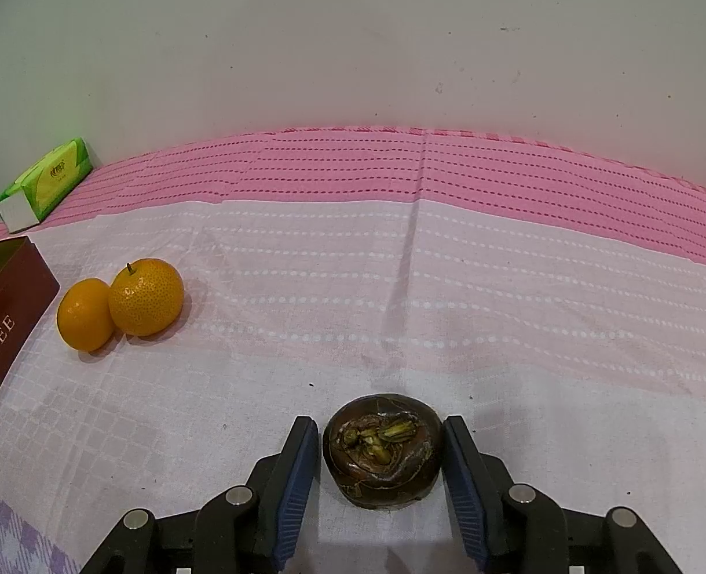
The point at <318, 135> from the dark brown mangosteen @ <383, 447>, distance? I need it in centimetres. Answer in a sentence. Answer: From the point at <318, 135> to the dark brown mangosteen @ <383, 447> it is 30.7 cm.
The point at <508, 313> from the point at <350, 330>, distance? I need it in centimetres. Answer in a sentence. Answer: From the point at <508, 313> to the point at <350, 330> it is 7.5 cm.
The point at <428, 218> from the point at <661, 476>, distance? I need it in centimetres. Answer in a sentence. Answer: From the point at <428, 218> to the point at <661, 476> it is 18.9 cm.
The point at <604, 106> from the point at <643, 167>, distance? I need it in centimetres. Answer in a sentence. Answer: From the point at <604, 106> to the point at <643, 167> it is 8.6 cm.
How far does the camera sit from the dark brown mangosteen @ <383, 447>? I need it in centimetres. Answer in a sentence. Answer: The range from the camera to the dark brown mangosteen @ <383, 447> is 9.7 cm.
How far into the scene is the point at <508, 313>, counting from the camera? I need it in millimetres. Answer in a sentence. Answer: The range from the camera to the point at <508, 313> is 157 mm.
